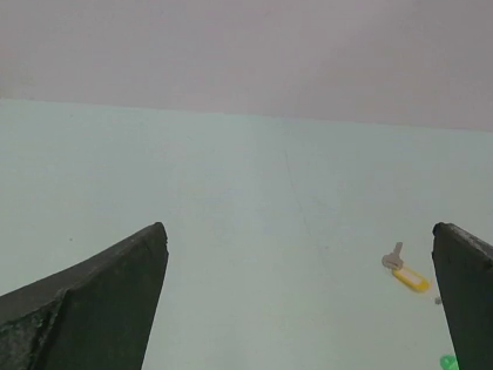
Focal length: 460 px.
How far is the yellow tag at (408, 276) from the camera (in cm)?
55.5
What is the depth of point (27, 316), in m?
0.078
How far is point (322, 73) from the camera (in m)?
0.743
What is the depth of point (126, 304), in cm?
11.6
